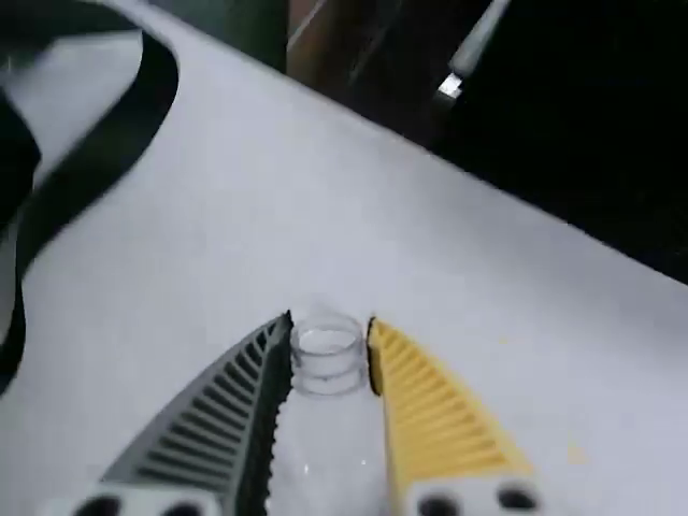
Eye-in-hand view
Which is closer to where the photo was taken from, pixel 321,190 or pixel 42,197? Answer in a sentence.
Pixel 42,197 is closer.
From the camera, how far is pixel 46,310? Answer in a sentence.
Its depth is about 13.1 inches.
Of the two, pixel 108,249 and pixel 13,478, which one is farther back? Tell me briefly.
Pixel 108,249.
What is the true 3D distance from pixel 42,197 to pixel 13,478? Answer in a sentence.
It comes to 7.2 inches.
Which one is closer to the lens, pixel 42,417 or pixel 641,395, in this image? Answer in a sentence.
It looks like pixel 42,417 is nearer.
